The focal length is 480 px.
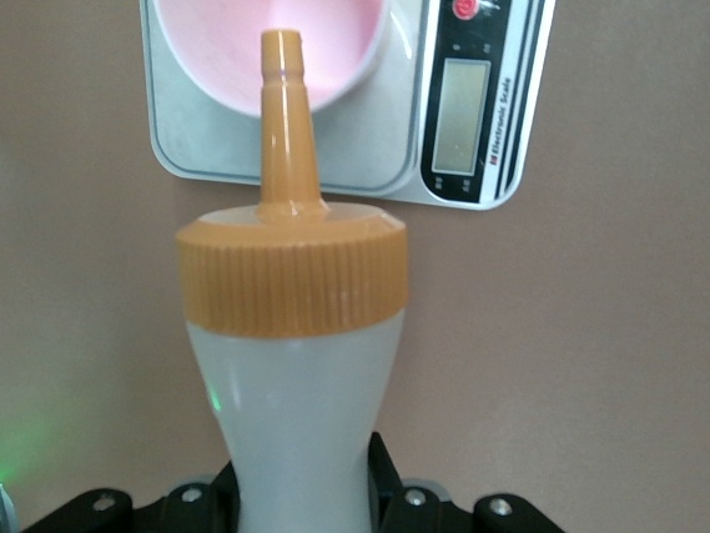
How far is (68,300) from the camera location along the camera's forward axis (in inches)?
14.23

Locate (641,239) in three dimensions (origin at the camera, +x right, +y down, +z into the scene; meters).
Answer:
(0.156, -0.015, 0.262)

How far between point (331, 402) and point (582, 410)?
0.263 metres

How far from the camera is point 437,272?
0.293m

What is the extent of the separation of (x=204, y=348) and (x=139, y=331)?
0.299 metres

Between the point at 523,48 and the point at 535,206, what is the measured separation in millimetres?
83

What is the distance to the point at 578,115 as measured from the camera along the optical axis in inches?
9.87

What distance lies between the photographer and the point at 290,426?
0.092 m

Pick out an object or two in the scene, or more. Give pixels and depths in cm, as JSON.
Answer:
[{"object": "orange nozzle cap", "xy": [282, 117], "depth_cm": 10.6}, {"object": "sauce bottle", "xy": [292, 378], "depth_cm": 8.8}, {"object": "pink cup", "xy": [325, 30], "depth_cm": 23.0}]

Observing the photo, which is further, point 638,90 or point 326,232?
point 638,90

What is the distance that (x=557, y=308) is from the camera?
284 mm

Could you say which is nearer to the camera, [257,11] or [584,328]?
[257,11]

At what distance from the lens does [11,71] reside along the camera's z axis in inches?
12.24

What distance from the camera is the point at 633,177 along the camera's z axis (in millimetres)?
254

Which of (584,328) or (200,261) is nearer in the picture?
(200,261)

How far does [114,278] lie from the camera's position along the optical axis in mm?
346

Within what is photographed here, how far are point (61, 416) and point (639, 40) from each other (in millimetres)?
485

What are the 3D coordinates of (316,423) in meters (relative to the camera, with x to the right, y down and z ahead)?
(-0.007, 0.031, 0.093)
